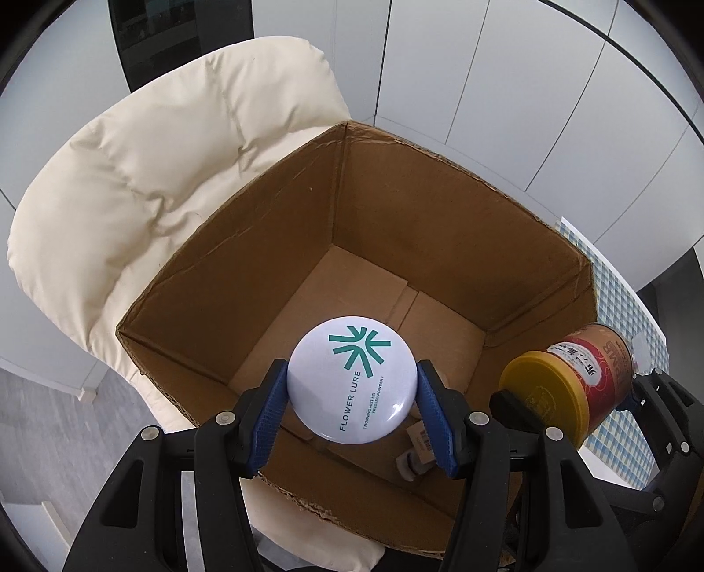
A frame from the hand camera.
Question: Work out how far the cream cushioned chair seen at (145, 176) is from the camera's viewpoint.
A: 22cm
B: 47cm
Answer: A

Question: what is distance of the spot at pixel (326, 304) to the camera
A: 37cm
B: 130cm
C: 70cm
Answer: A

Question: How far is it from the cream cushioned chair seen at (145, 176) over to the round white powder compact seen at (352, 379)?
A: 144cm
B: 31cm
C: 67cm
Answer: B

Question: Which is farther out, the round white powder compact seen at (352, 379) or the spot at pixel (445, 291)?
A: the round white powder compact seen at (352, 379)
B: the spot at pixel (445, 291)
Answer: B

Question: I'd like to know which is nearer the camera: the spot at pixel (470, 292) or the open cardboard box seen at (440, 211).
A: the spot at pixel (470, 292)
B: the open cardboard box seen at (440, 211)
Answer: B

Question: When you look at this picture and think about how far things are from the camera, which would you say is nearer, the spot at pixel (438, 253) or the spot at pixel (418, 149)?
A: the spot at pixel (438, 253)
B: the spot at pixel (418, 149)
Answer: B

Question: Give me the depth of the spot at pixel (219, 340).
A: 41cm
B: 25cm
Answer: B

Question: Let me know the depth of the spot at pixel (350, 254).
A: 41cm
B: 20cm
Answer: A

